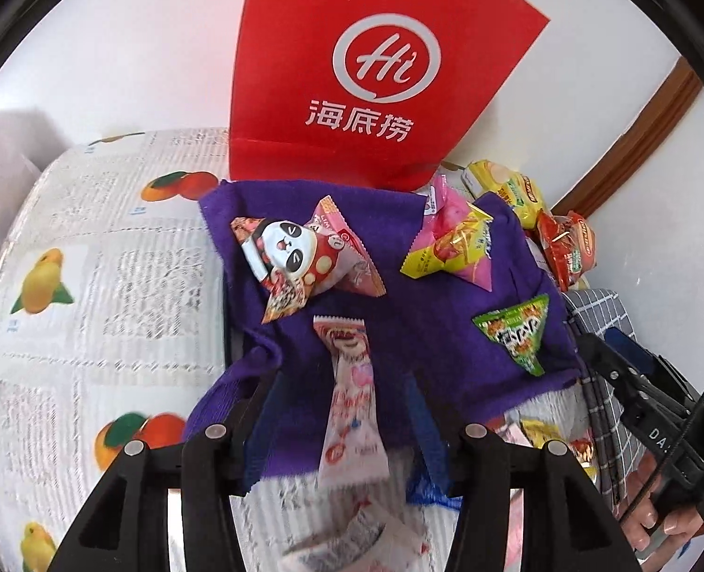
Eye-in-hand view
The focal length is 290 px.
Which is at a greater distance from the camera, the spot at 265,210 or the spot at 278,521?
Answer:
The spot at 265,210
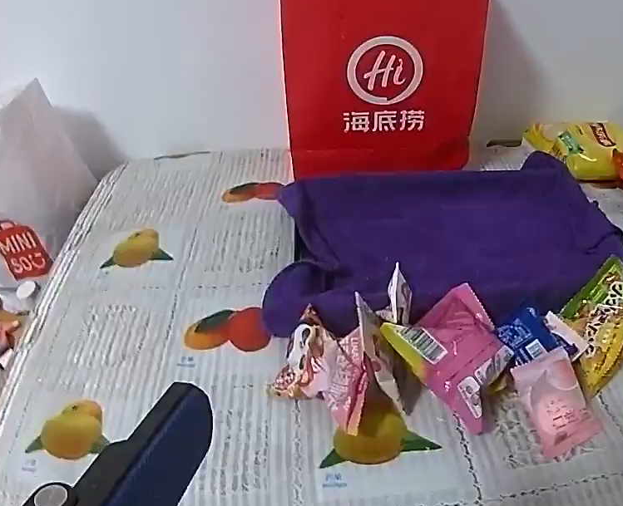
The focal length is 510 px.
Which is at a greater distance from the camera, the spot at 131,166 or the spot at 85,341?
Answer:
The spot at 131,166
